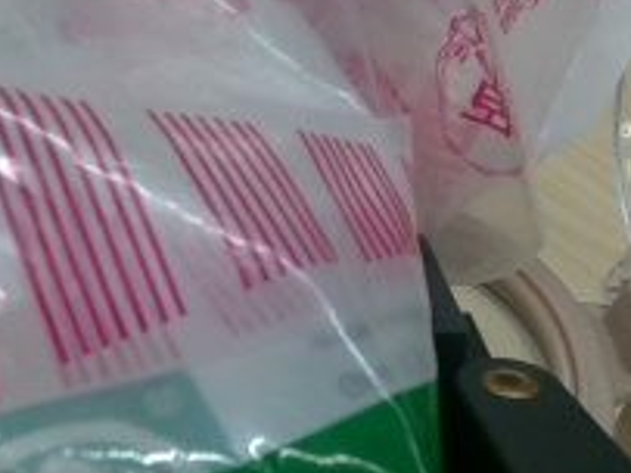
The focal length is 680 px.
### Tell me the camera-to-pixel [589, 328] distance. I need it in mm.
125 millimeters

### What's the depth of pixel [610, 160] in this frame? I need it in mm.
286 millimeters

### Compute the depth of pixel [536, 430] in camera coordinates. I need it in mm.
65 millimeters

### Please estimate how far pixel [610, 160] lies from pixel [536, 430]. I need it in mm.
249 millimeters

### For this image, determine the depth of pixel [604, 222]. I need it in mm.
264 millimeters

